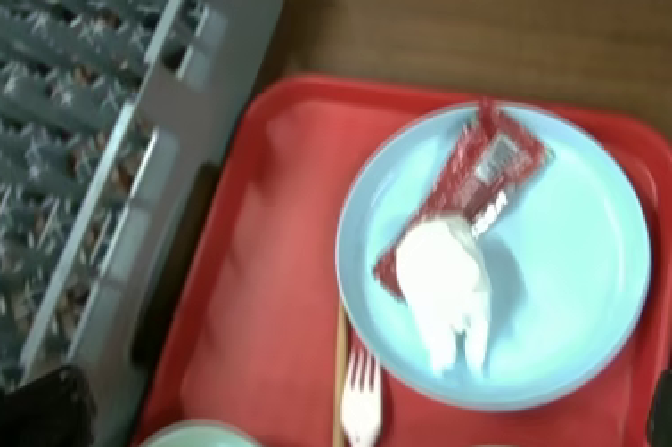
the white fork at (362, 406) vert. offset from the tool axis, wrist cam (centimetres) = 19.6 down
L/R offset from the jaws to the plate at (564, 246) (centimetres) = 11.6 to the right
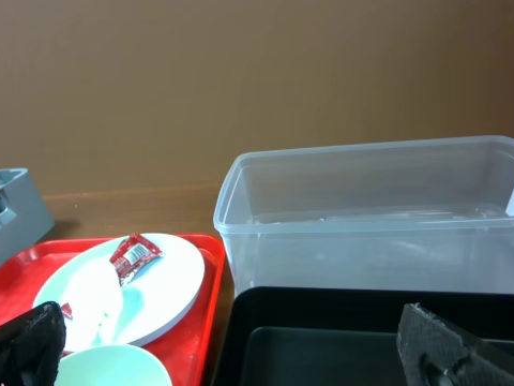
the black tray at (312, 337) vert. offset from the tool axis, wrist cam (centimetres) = 17.3 down
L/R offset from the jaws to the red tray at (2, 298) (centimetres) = 27.7 to the left
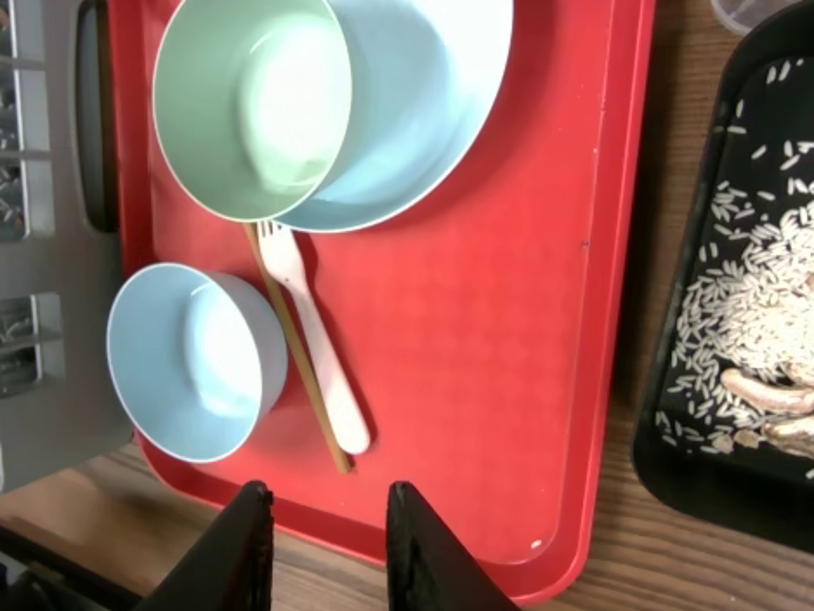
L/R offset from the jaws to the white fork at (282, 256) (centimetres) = 2.8 to the left
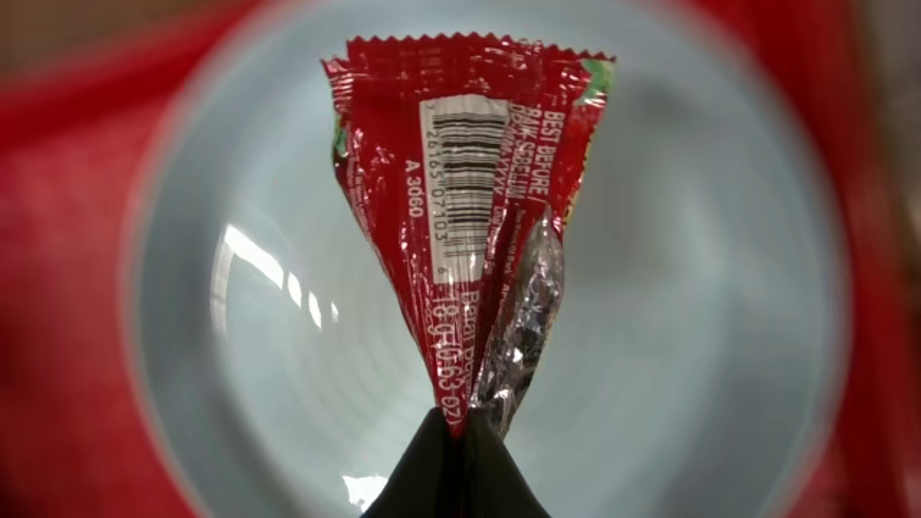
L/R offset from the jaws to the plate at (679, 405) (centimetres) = 6.4 to the right
